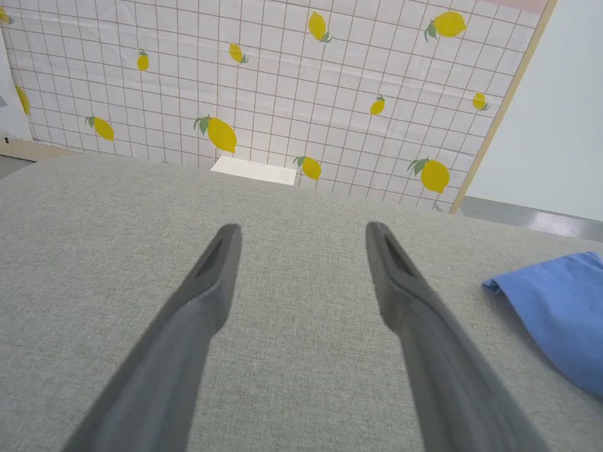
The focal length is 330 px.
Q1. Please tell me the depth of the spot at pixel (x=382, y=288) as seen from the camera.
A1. Roughly 9.9 centimeters from the viewpoint.

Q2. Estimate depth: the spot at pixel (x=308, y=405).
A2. It's about 18.5 centimeters away.

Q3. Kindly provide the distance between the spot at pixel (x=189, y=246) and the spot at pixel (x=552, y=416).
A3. approx 27.7 centimeters

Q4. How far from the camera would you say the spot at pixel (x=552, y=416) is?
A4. The depth is 20.2 centimeters.

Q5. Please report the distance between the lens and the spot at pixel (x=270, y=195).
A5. Maybe 37.2 centimeters.

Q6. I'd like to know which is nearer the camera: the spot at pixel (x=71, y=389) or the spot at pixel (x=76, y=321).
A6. That's the spot at pixel (x=71, y=389).

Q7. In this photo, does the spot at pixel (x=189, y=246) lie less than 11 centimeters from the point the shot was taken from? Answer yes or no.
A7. no

